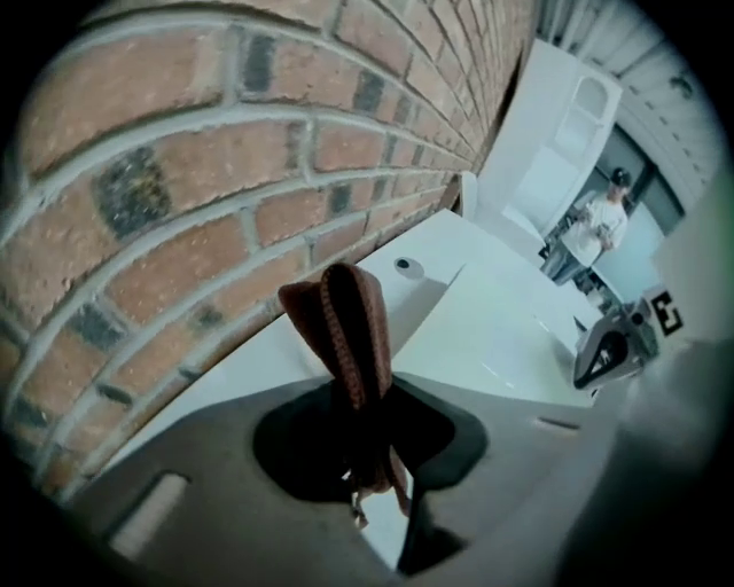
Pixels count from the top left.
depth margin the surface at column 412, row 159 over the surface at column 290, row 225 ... 10.4 centimeters
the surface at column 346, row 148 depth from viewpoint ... 14.4 centimeters
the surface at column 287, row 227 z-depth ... 15.2 centimeters
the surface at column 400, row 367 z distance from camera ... 12.8 centimeters
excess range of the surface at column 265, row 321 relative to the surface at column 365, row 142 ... 4.3 centimeters
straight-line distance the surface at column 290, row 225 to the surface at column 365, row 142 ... 12.3 centimeters
